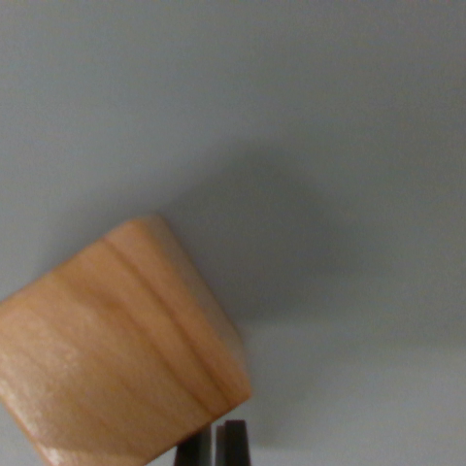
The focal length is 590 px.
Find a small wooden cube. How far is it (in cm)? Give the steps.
Location: (111, 358)
Opposite edges: (54, 269), (169, 448)
Size in the image = sqrt((169 - 54)**2 + (448 - 269)**2) = 213 px
Actual size ~ 4.4 cm
Depth = focal length * actual size / size in the image = 590 * 4.4 / 213 = 12.2 cm
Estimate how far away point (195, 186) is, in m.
0.16
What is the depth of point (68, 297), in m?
0.12
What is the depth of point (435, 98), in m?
0.16
